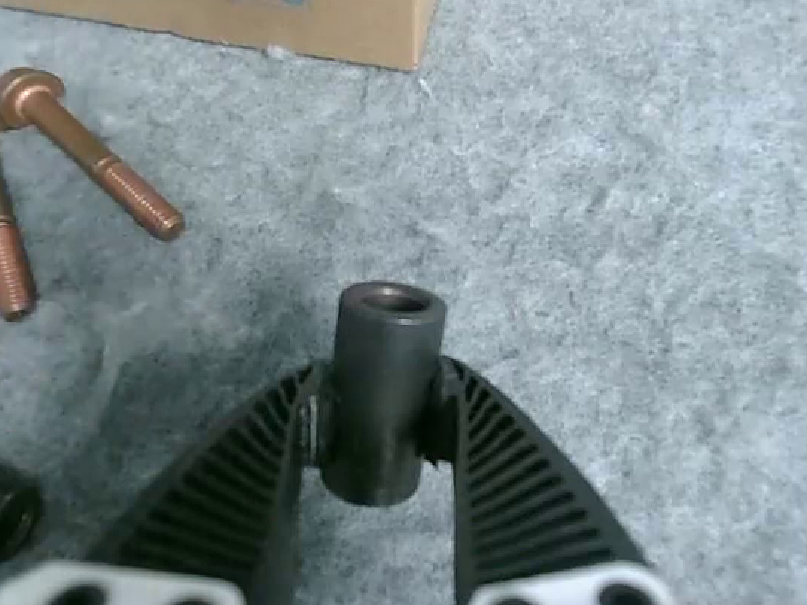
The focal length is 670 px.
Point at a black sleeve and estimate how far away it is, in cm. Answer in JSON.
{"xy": [384, 370], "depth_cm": 11.4}
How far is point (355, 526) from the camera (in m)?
0.156
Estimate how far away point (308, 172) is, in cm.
20.2
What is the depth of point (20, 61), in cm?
22.4
